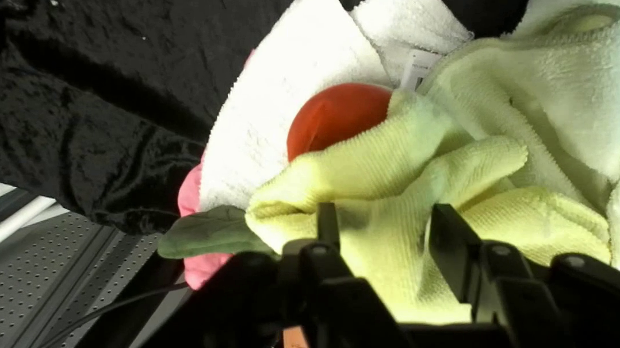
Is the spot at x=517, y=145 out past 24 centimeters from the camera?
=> No
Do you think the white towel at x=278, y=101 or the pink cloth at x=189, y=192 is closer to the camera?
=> The white towel
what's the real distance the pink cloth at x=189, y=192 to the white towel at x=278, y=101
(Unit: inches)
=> 4.4 inches
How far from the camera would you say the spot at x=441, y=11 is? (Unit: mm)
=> 238 millimeters
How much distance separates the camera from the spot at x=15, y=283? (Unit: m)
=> 1.005 meters
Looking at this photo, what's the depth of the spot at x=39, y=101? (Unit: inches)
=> 14.9 inches
